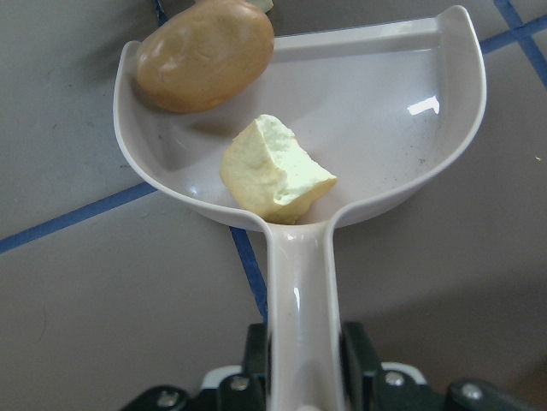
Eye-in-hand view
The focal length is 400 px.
What is the depth value of the spot at pixel (279, 25)?
(A) 88.4 cm
(B) 52.0 cm
(C) 30.5 cm
C
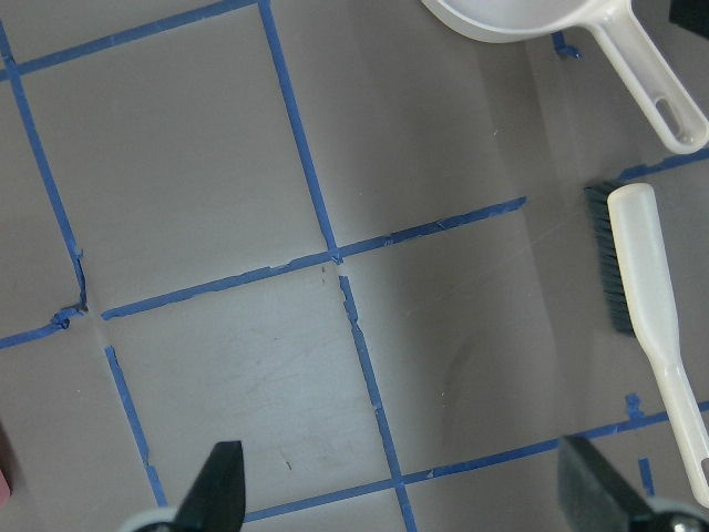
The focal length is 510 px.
What is the depth value of the spot at pixel (125, 128)?
(A) 84.8 cm
(B) 47.4 cm
(C) 26.4 cm
B
